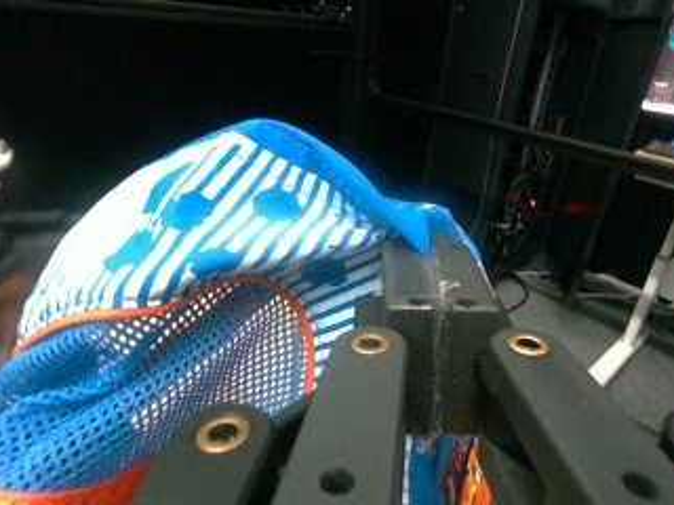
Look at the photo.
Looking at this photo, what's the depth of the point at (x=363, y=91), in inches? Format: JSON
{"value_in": 57.5}
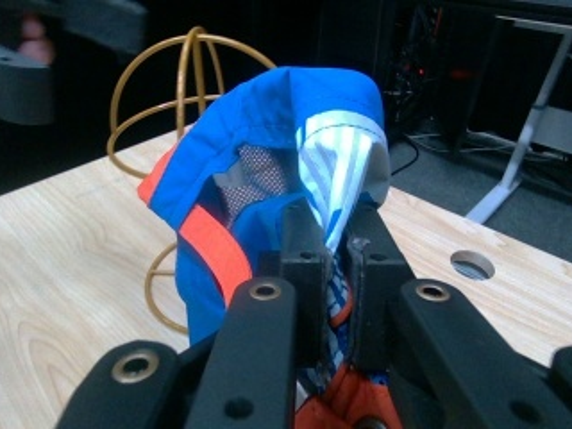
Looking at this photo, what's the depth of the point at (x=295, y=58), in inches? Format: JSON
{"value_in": 61.4}
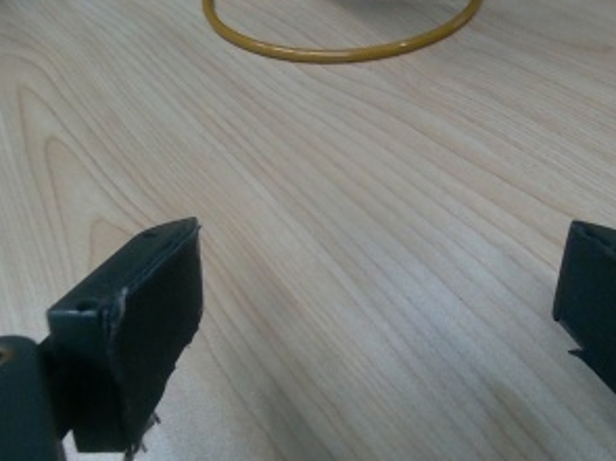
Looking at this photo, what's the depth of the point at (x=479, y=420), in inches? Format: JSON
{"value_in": 4.3}
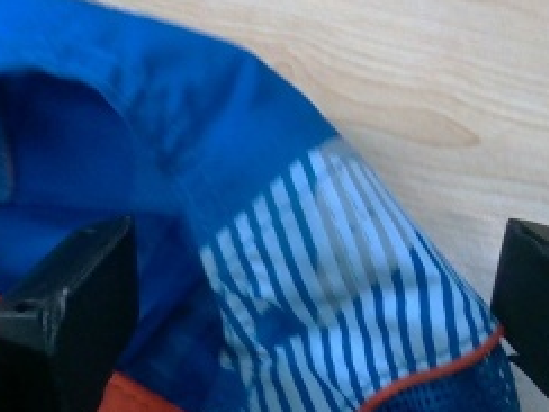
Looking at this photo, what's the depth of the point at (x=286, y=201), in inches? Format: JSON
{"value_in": 3.4}
